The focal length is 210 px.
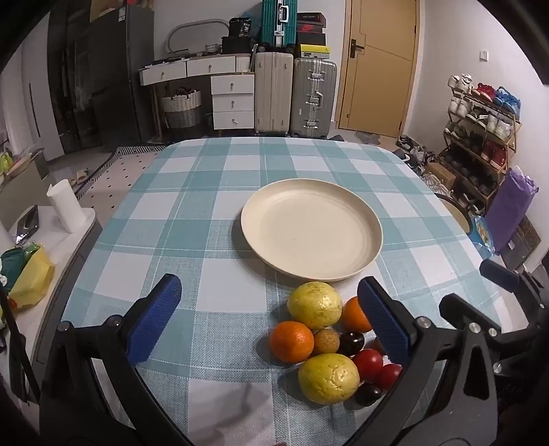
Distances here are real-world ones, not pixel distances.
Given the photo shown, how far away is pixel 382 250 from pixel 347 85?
2.263 m

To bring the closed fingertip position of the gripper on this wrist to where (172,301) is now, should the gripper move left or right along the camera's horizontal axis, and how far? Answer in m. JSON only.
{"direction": "left", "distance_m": 0.046}

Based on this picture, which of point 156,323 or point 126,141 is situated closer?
point 156,323

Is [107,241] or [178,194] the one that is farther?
[178,194]

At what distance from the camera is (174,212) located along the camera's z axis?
0.324 m

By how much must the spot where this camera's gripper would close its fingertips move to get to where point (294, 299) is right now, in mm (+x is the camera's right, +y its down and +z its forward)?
(24, 42, 52)

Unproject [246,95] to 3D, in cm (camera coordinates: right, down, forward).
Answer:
(-18.8, -97.6, 152.2)

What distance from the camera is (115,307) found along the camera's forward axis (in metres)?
0.189

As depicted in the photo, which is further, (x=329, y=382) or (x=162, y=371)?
(x=162, y=371)

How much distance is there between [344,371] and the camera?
120 millimetres

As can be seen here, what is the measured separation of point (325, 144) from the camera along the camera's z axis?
0.566m

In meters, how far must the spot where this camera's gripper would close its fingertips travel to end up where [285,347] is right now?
0.081

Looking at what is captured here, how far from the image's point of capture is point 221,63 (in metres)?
1.321

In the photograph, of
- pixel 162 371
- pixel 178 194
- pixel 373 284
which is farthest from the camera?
pixel 178 194

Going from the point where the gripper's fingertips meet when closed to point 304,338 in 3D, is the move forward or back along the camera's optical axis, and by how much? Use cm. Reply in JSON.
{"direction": "forward", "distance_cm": 2.3}

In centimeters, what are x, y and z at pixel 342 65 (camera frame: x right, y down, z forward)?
(77.3, -156.8, 170.3)

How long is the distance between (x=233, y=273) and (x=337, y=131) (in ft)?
7.434

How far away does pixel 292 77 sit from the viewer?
56.64 inches

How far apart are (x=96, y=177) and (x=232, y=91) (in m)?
1.364

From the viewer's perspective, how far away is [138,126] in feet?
5.146

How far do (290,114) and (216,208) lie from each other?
1.594 meters

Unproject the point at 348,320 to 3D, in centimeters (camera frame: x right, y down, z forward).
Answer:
(7.9, 10.5, 18.1)

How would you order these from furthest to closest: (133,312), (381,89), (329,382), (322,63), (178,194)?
(381,89) → (322,63) → (178,194) → (329,382) → (133,312)

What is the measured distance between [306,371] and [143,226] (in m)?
0.306

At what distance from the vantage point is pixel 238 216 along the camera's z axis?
322mm

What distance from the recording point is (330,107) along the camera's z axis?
1.569 metres

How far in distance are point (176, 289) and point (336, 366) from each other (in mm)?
130
